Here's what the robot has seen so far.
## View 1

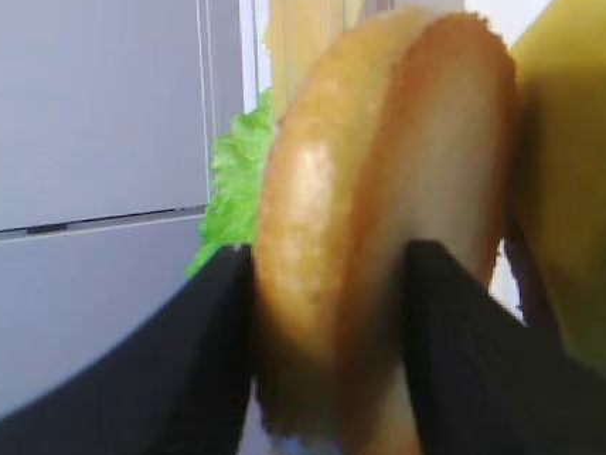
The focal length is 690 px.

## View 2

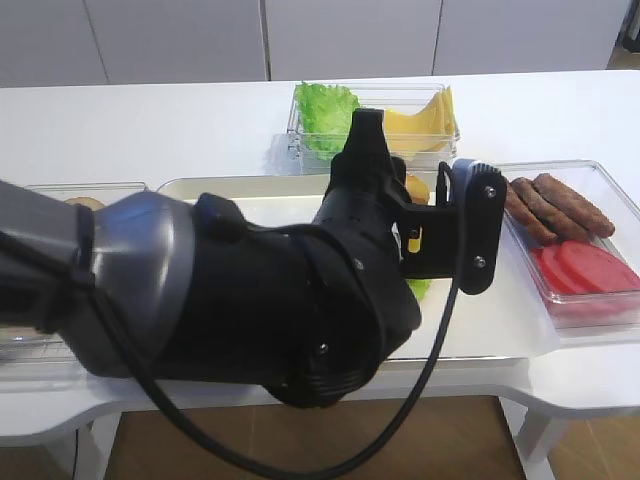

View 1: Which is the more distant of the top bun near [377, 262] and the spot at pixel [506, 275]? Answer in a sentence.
From the camera's viewpoint, the farther of the top bun near [377, 262] and the spot at pixel [506, 275] is the spot at pixel [506, 275].
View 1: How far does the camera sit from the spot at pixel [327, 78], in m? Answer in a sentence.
The photo places the spot at pixel [327, 78] at a depth of 0.11 m.
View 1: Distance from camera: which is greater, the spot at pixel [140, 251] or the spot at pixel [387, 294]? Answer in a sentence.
Between the spot at pixel [140, 251] and the spot at pixel [387, 294], the greater distance from the camera belongs to the spot at pixel [140, 251].
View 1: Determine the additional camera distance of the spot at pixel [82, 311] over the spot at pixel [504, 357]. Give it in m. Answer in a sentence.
Along the optical axis, the spot at pixel [82, 311] is offset behind the spot at pixel [504, 357] by 0.69 m.
